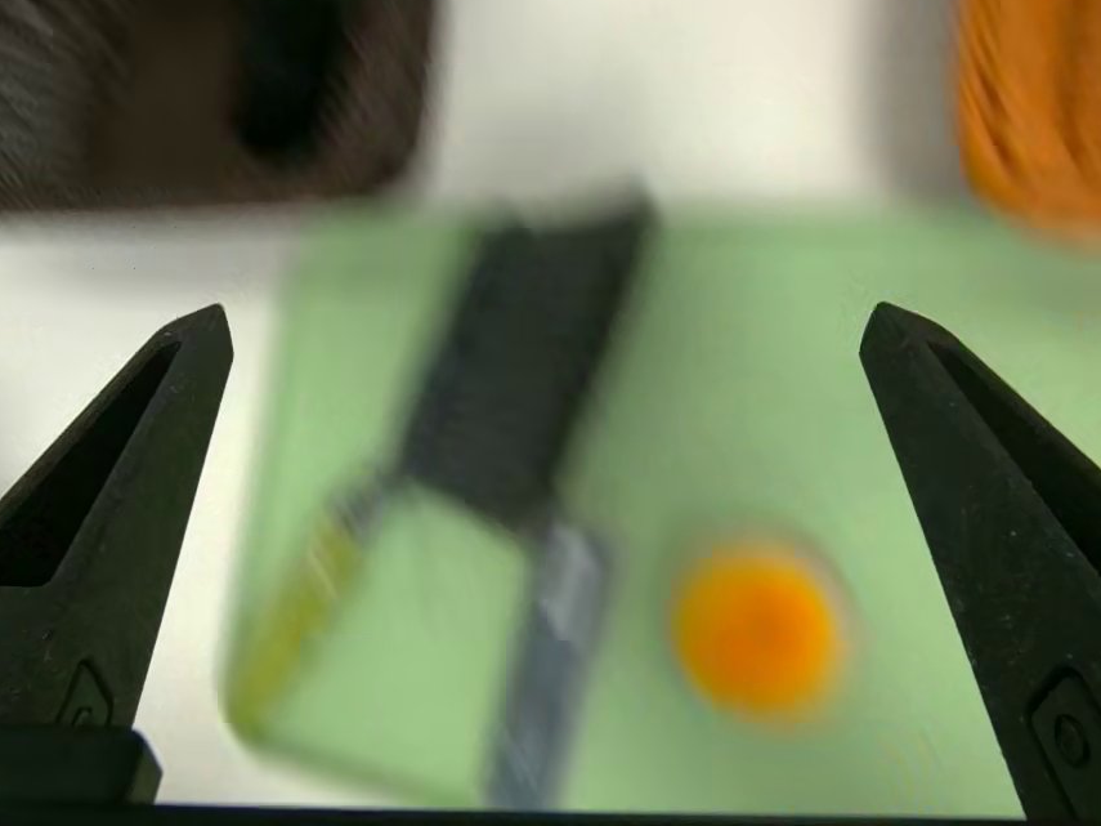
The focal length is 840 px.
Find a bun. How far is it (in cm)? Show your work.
Location: (757, 632)
Opposite edges: (752, 719), (761, 547)
Span in the image = sqrt((761 - 752)^2 + (719 - 547)^2) = 172 px
Actual span: about 6.0 cm
Depth = focal length * actual span / span in the image = 840 * 6.0 / 172 = 29.3 cm
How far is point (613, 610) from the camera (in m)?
0.344
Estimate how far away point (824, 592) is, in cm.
29.2
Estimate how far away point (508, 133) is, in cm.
40.9
